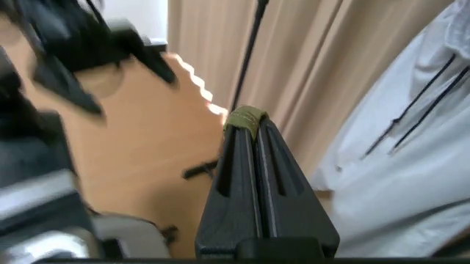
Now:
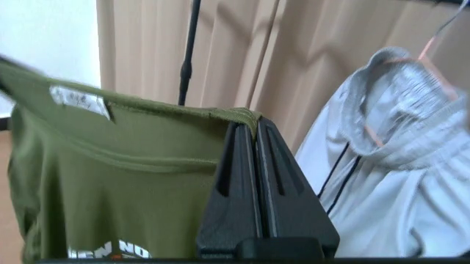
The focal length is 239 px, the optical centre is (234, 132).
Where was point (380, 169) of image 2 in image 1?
out of view
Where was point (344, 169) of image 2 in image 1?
[439, 86]
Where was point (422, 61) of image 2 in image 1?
out of view
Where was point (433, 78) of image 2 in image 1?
out of view
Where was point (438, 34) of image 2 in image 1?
out of view
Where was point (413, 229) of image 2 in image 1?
out of view
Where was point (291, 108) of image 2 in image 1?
[374, 41]
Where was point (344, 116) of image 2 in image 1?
[453, 32]
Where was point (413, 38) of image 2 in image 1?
out of view
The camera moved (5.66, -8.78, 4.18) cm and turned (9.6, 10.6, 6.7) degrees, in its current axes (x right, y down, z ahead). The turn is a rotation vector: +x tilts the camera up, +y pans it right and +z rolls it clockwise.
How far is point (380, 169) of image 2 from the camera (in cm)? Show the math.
Same point in image 1: out of view, so can't triangulate
Estimated depth ≈ 26.7 cm
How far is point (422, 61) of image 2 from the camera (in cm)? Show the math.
Same point in image 1: out of view, so can't triangulate
Estimated depth ≈ 29.0 cm
